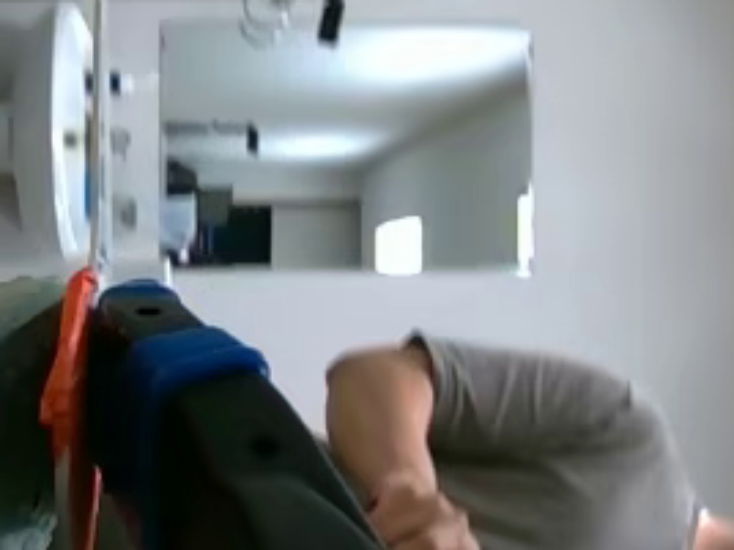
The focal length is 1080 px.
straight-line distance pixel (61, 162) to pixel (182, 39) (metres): 0.52
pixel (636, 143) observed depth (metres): 2.53
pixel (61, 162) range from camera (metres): 2.11
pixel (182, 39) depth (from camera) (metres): 2.47
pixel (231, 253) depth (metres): 2.59
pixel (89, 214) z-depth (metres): 2.33
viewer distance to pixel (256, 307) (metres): 2.42
